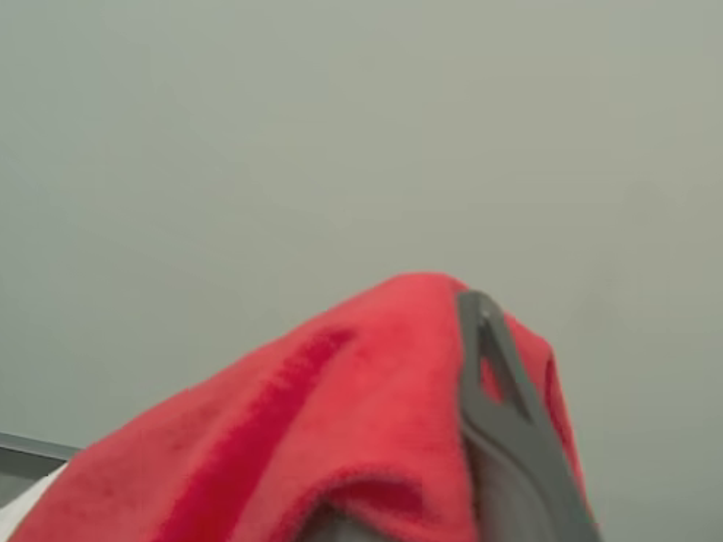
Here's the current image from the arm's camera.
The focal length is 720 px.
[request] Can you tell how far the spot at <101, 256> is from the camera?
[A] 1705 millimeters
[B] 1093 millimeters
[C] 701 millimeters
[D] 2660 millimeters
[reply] [C] 701 millimeters
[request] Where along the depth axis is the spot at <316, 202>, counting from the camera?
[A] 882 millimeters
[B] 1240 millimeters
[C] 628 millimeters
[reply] [C] 628 millimeters
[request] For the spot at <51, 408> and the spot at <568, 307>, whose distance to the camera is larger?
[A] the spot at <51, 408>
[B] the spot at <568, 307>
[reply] [A] the spot at <51, 408>
